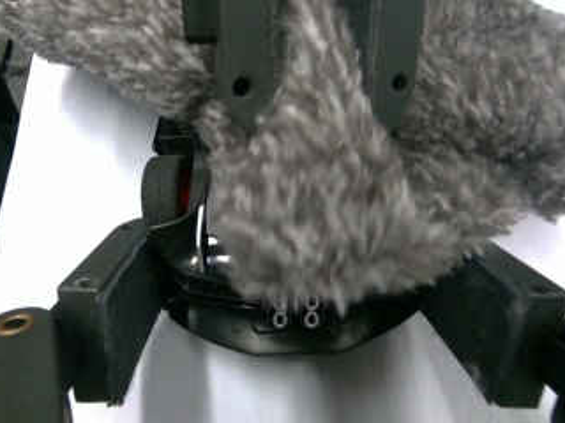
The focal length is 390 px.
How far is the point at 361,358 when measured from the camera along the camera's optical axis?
0.347 feet

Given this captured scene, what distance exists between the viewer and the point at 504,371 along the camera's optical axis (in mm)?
64

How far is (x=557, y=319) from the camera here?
0.062 metres

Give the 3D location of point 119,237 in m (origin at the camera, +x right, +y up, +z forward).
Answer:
(-0.033, -0.005, 0.076)

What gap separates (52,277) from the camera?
0.110 meters

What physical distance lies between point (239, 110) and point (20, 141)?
0.120 metres

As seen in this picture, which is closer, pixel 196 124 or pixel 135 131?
pixel 196 124

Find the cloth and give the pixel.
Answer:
(320, 203)

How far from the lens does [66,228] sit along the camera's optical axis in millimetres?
119

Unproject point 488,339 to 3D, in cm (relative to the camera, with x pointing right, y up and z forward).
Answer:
(3.4, -2.1, 6.7)

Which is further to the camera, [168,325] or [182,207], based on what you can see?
[168,325]

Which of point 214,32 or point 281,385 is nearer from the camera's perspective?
point 214,32

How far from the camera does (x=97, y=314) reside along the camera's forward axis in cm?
5.6

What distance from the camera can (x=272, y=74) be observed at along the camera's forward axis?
0.060m

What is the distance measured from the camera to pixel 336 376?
0.338 feet

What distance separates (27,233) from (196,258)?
3.13 inches

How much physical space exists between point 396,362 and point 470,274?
0.044 m

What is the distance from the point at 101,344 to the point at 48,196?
0.088m
